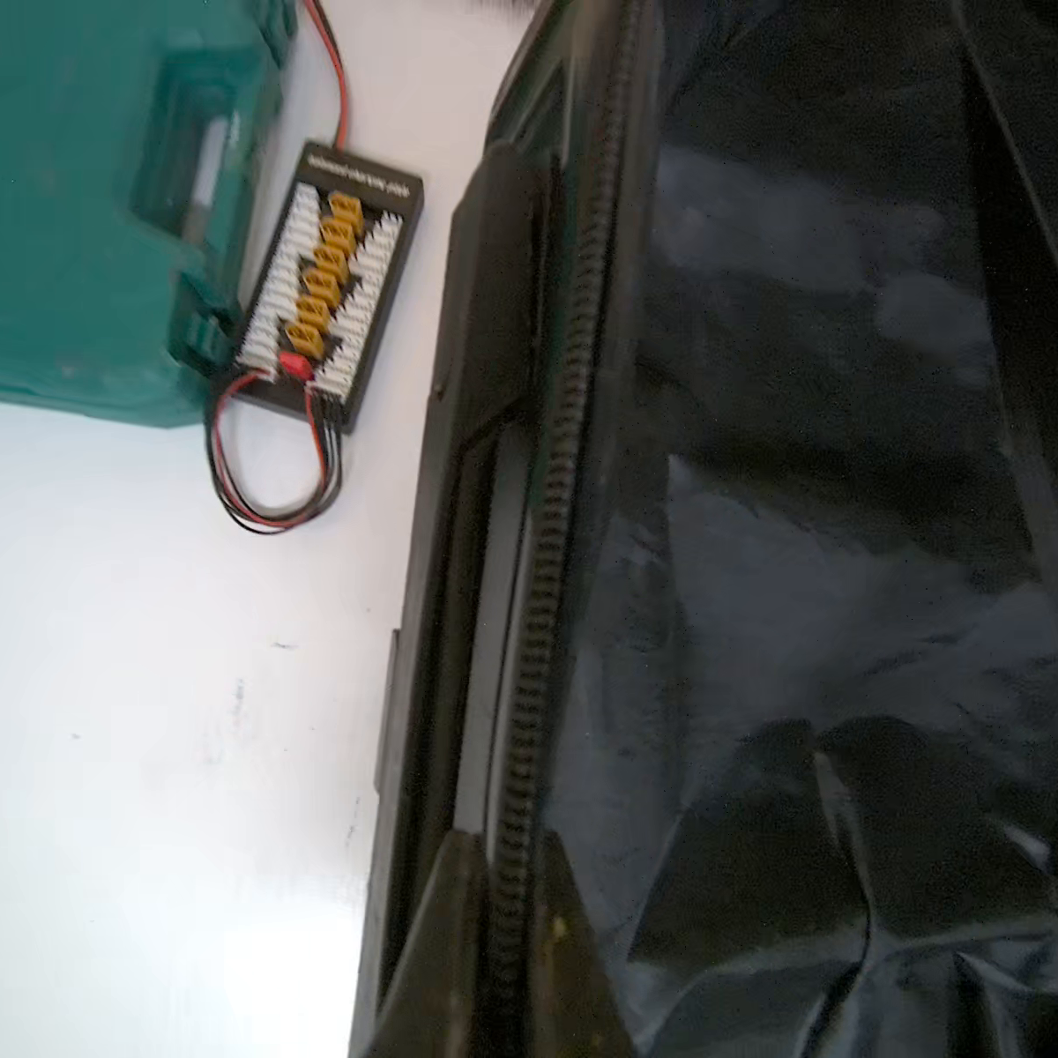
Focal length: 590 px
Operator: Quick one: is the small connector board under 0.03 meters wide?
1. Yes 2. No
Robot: 2
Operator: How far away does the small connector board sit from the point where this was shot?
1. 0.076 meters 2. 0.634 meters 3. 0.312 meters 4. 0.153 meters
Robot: 3
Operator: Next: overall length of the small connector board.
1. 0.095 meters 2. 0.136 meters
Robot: 2
